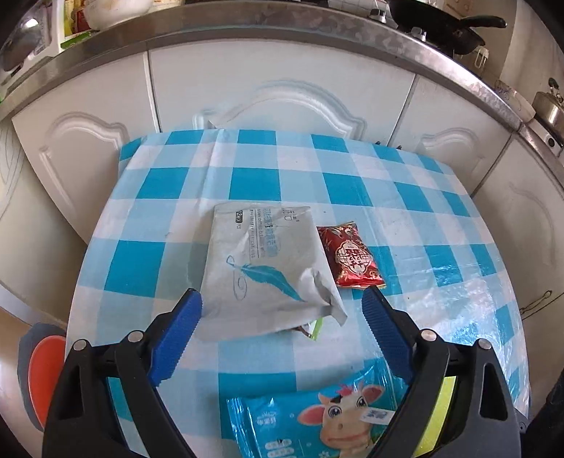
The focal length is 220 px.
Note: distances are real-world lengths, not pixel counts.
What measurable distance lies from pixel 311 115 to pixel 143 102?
26.4cm

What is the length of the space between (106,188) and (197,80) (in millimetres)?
308

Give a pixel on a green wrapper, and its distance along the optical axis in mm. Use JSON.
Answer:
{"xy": [316, 328], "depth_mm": 146}

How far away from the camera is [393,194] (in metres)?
0.275

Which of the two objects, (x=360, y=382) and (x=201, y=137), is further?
(x=201, y=137)

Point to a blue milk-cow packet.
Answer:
(321,420)

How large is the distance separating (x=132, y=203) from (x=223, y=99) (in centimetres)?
19.3

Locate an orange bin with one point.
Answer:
[40,370]

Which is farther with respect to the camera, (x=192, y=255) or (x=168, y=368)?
(x=192, y=255)

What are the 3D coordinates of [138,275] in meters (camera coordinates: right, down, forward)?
(-0.126, 0.041, 0.163)

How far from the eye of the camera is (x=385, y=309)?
0.274 feet

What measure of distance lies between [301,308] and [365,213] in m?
0.160

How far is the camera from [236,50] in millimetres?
219

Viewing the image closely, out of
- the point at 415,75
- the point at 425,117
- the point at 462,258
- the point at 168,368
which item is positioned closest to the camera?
the point at 168,368

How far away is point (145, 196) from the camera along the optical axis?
0.217 m

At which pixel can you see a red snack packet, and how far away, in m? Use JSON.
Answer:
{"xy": [352, 257], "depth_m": 0.182}

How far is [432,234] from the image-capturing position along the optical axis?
0.242 m

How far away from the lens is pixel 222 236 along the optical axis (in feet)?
0.581

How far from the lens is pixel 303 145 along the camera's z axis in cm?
30.9

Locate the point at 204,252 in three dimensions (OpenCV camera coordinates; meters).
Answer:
(-0.068, 0.021, 0.187)

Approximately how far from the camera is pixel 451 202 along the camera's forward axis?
296 mm

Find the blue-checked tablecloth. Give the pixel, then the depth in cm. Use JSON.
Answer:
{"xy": [175, 182], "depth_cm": 23.4}
